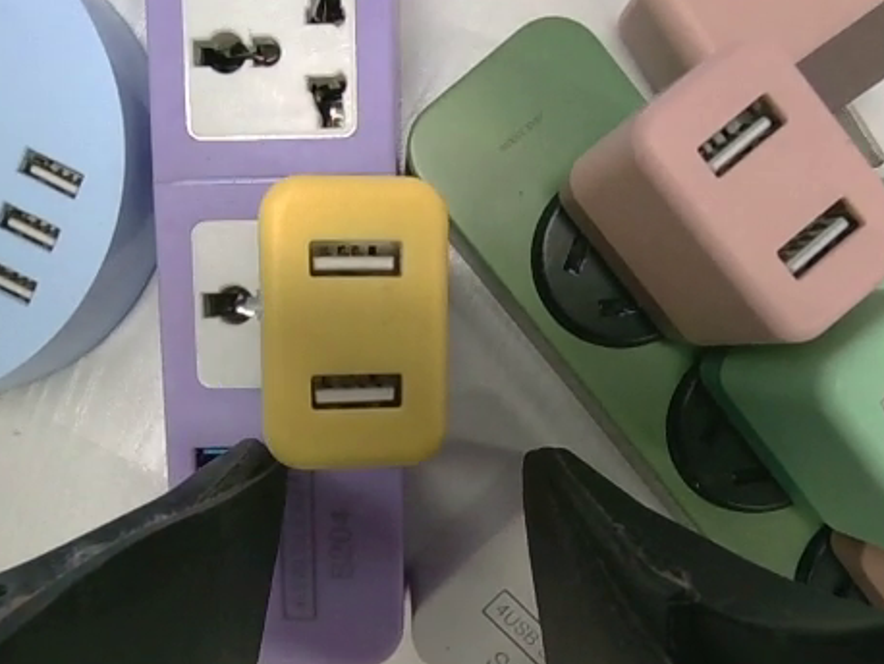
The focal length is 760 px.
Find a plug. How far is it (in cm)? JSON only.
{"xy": [730, 203], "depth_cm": 10.3}
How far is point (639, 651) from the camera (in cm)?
7.7
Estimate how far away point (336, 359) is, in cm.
10.4
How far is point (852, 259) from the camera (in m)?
0.104
